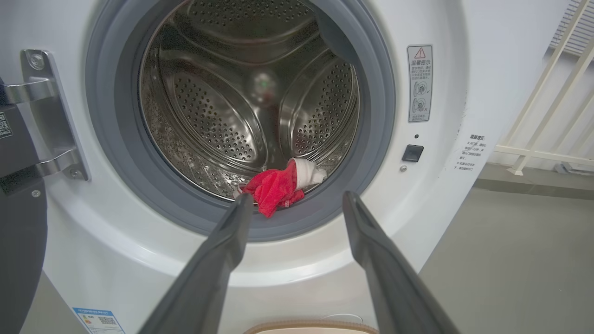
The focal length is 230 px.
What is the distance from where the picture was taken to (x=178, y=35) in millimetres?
497

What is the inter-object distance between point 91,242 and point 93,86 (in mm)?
205

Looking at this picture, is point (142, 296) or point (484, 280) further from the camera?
point (484, 280)

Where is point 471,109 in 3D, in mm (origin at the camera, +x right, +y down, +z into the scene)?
(187, -77, 240)

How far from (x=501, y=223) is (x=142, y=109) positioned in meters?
1.433

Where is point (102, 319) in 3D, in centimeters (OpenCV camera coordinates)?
(-35.2, 25.1, 38.6)

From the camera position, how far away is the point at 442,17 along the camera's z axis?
0.673ft

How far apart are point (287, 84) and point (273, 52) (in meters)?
0.078

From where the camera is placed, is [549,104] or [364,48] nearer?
[364,48]

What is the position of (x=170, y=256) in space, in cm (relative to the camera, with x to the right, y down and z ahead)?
(-19.2, 11.5, 33.5)

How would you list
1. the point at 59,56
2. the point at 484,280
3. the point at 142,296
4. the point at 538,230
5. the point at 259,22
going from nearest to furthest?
the point at 59,56, the point at 142,296, the point at 259,22, the point at 484,280, the point at 538,230

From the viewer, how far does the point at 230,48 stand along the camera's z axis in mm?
516

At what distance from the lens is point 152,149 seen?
32.1 cm

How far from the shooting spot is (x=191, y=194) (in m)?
0.345

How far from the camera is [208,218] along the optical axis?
1.051 feet

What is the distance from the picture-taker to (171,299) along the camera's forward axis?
6.0 centimetres

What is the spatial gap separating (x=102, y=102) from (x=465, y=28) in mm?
359

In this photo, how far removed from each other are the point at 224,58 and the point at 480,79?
503mm

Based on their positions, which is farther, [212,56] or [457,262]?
[457,262]

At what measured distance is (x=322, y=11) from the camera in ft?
0.686

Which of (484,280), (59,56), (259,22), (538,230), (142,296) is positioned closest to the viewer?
(59,56)

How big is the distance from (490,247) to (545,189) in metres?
0.898

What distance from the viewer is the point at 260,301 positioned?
38.4cm
